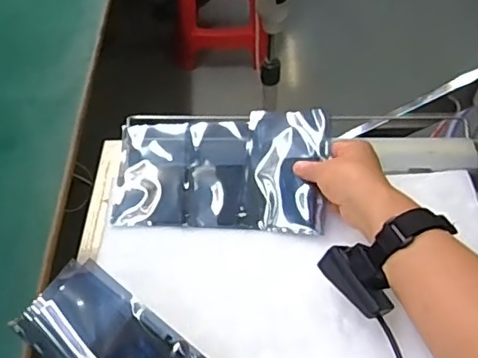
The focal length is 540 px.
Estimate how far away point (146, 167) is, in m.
0.628
